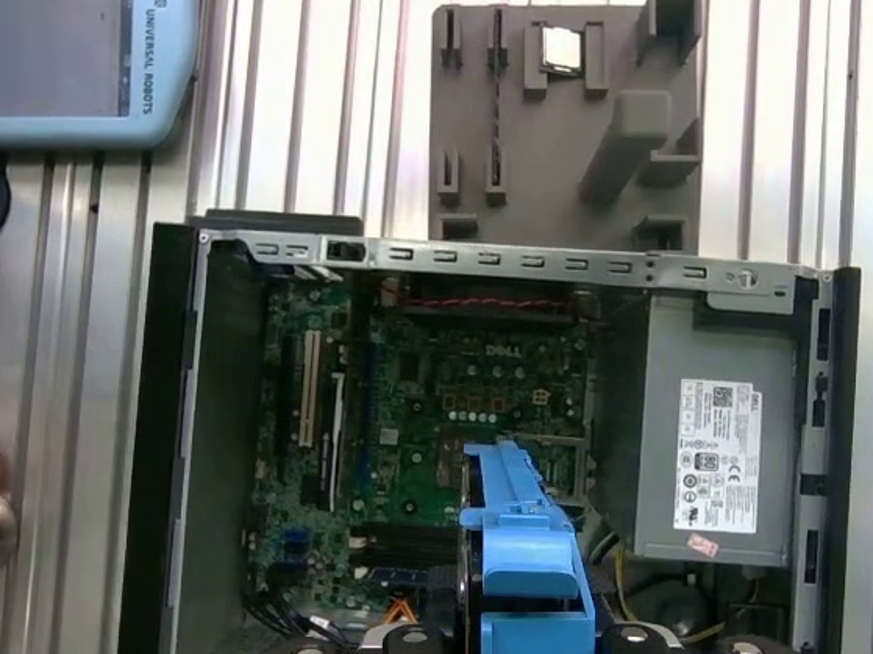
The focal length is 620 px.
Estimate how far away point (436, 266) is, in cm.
31.1
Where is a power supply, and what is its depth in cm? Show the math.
Pixel: (714, 444)
Edge pixels: (689, 558), (707, 309)
Span in pixels = √((707 − 689)² + (558 − 309)²) = 250 px
Physical span ≈ 12.9 cm
Depth = focal length × physical span ÷ span in pixels = 620 × 12.9 ÷ 250 = 32.0 cm
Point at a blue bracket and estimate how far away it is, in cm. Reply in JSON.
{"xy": [522, 584], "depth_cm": 12.1}
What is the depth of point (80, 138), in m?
0.468
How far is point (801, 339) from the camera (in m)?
0.316
